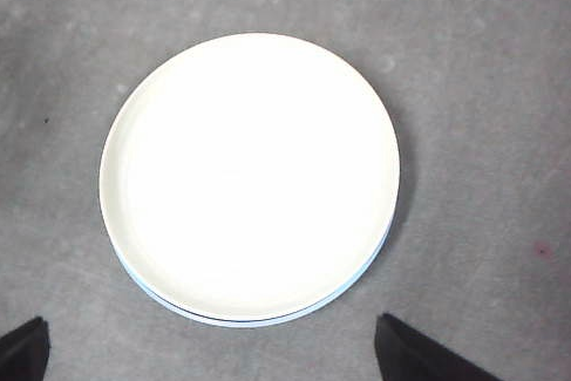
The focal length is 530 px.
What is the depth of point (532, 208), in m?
0.342
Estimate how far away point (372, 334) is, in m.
0.333
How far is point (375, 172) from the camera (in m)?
0.355
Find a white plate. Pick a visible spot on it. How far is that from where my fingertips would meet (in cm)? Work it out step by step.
Where the fingertips would meet: at (216, 332), depth ≈ 12.3 cm
White plate: at (247, 177), depth ≈ 38.7 cm
Forward = object depth − fingertip depth = 38.7 − 12.3 = 26.4 cm
Right of the fingertips ≈ 2.5 cm
Down from the fingertips ≈ -5.0 cm
Total distance = √(forward² + right² + down²) = √(26.4² + 2.5² + (-5.0)²) = 27.0 cm
